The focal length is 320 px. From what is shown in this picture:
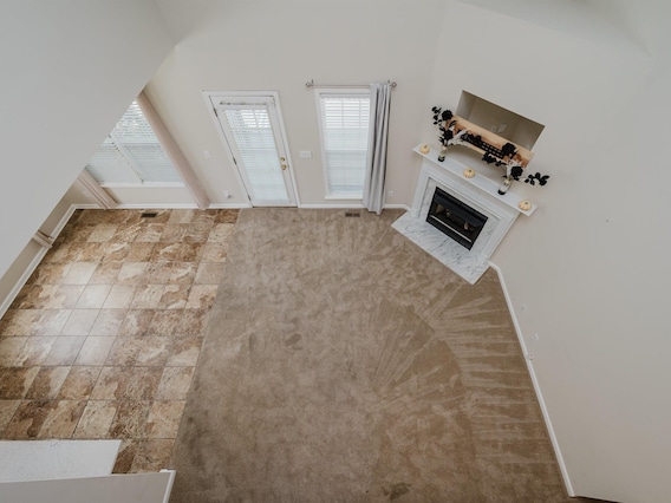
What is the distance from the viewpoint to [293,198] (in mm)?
5644

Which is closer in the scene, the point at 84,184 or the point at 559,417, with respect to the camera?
the point at 559,417

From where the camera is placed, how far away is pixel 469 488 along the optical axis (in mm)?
3183

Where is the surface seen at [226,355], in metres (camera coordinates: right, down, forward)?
(-1.38, 1.33, 4.18)

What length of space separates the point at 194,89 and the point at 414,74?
2749mm

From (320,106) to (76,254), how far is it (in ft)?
14.5

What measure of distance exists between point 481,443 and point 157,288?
15.3 ft

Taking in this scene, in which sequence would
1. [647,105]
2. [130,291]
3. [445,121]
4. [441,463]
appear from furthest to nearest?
[130,291] → [445,121] → [441,463] → [647,105]

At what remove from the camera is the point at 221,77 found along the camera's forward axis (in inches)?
159

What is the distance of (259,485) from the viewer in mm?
3308

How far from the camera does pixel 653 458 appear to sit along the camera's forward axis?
231 cm

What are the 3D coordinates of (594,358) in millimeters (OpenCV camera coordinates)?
(2368, 974, 2845)

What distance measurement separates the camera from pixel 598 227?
283 cm

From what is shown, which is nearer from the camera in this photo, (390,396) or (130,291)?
(390,396)

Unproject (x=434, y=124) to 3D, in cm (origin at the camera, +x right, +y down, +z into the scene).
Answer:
(130, -167, 419)

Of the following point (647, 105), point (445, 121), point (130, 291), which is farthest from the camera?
point (130, 291)

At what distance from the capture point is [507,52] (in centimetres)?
309

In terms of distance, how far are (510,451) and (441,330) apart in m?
1.47

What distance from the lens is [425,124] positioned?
14.2ft

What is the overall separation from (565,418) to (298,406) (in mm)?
2846

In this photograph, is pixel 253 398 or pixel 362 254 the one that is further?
pixel 362 254

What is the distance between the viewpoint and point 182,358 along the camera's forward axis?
165 inches

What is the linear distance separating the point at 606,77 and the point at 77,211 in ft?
24.6
